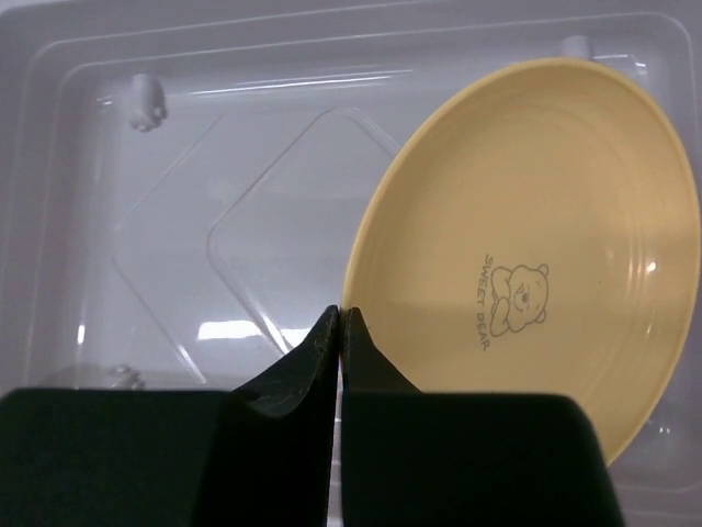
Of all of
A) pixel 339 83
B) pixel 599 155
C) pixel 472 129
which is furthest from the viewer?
pixel 339 83

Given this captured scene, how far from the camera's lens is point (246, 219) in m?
0.40

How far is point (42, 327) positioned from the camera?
0.40m

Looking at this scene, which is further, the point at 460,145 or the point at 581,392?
the point at 581,392

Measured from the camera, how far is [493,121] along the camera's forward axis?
0.535 feet

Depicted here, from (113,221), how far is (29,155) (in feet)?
0.29

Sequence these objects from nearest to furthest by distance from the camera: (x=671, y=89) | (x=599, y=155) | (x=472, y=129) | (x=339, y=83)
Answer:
(x=472, y=129), (x=599, y=155), (x=671, y=89), (x=339, y=83)

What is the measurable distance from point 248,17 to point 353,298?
0.30m

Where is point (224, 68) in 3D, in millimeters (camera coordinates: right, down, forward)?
(-130, -182, 407)

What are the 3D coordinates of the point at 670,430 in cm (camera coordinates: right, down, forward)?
(22.9, 12.6, 31.4)

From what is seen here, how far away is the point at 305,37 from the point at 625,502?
0.45m

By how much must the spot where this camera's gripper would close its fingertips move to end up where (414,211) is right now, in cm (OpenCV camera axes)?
(2.6, -3.8, 1.6)

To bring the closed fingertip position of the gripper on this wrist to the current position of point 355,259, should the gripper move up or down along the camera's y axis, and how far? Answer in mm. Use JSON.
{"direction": "up", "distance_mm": 19}

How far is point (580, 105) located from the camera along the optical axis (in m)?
0.17

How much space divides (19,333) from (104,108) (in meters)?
0.23

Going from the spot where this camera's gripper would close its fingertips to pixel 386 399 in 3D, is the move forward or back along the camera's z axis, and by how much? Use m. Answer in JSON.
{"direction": "back", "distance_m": 0.116}

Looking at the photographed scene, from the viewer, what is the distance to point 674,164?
177 mm

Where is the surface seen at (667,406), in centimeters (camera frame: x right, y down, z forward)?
(22.8, 10.9, 31.7)

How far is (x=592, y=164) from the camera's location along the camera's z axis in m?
0.18

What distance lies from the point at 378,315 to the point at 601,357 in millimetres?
113

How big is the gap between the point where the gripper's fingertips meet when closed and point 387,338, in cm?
2.9

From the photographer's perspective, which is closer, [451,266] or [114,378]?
[451,266]

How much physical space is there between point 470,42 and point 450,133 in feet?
0.84

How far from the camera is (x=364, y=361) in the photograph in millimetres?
94

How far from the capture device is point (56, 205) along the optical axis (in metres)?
0.41

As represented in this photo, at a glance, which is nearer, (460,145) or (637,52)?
(460,145)

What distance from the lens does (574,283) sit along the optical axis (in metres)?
0.19
